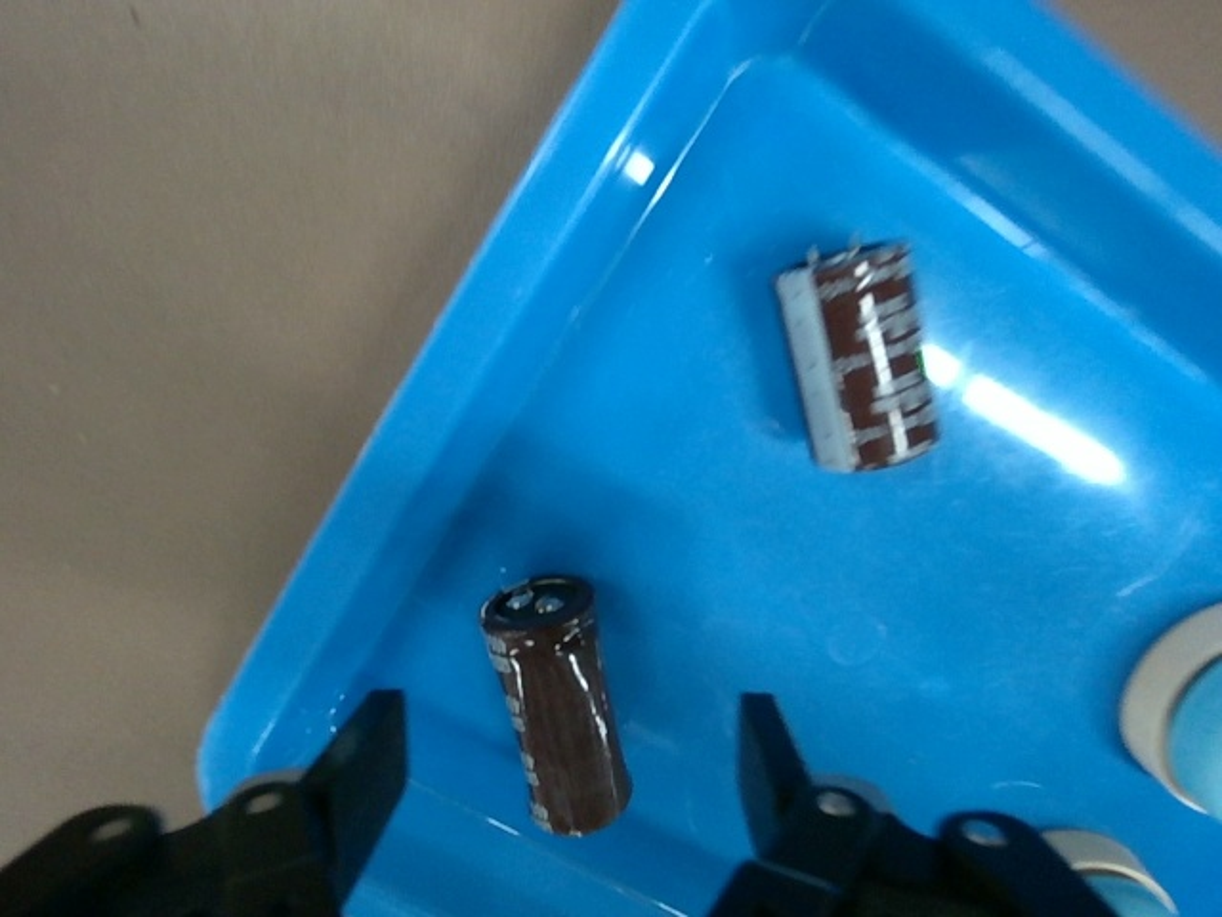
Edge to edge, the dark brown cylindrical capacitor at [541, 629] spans 2.4 centimetres.
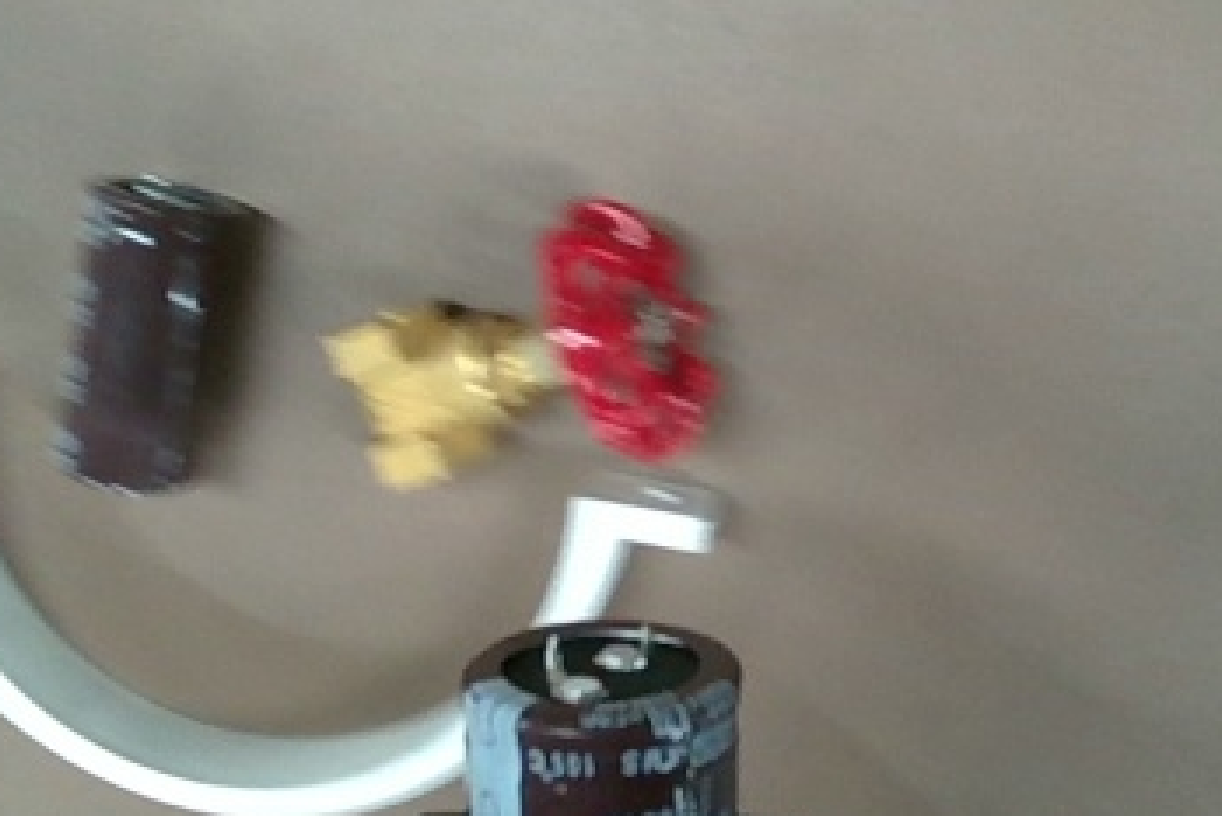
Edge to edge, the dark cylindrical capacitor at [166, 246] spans 2.7 centimetres.
